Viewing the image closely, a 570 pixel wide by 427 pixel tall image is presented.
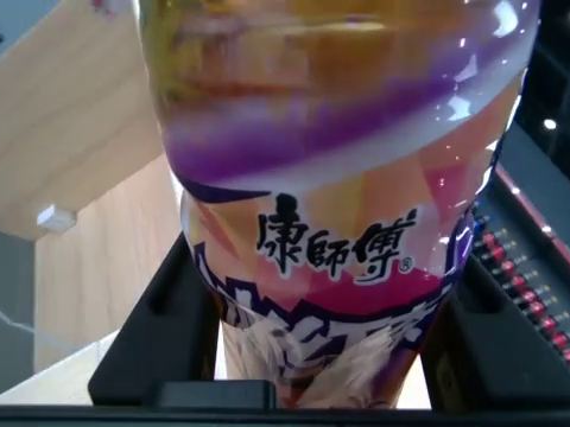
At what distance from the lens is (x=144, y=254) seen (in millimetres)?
1043

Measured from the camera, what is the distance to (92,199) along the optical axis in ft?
4.13

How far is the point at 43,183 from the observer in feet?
3.83

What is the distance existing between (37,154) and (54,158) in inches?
1.64

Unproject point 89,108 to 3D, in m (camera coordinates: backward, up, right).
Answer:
(-1.021, 0.279, -0.518)

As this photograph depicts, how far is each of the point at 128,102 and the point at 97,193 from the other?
1.168 feet

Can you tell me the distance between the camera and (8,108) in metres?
0.96

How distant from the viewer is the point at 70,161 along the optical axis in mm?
1132

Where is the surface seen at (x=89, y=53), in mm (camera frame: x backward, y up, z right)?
(-917, 381, -466)

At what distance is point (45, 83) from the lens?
93.7 cm

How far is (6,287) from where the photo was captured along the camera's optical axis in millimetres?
1125

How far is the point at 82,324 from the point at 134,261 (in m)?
0.21

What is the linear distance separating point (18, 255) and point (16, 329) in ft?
0.80

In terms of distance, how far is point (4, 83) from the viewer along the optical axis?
90.7 centimetres

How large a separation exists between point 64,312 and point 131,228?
0.30 meters

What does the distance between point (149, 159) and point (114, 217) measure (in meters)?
0.20

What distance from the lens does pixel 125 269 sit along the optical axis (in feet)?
3.44

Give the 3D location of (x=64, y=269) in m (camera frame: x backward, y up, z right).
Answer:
(-1.161, -0.170, -0.664)

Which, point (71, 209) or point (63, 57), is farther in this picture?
point (71, 209)
